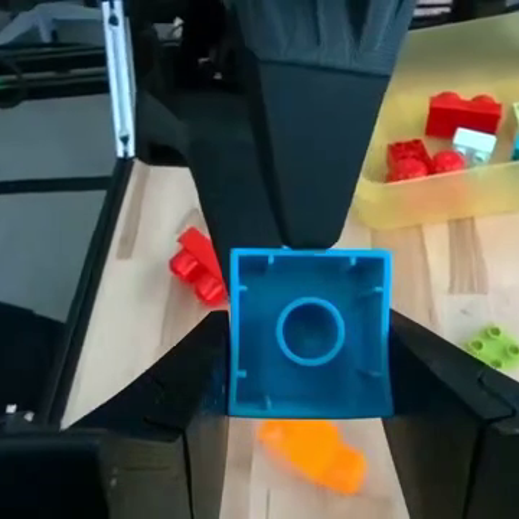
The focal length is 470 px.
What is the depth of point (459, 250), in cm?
37.8
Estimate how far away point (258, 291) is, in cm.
9.4
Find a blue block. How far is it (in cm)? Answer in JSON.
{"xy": [310, 335], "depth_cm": 9.3}
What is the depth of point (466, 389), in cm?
6.7
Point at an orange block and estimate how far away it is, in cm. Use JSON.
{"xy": [309, 447], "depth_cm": 26.3}
